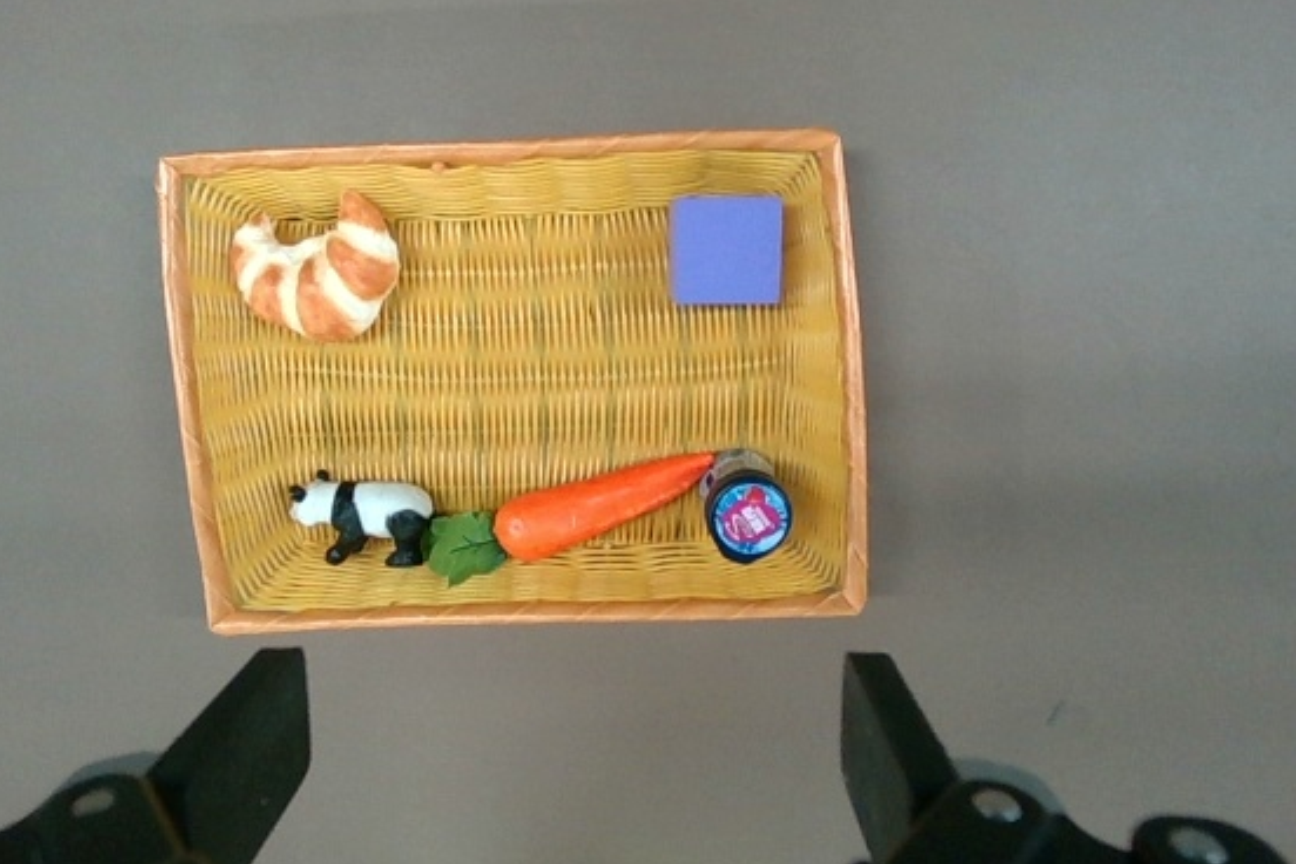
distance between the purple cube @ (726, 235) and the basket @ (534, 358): 0.152 m.
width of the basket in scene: 0.276 m.
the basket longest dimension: 0.397 m.
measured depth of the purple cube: 0.514 m.
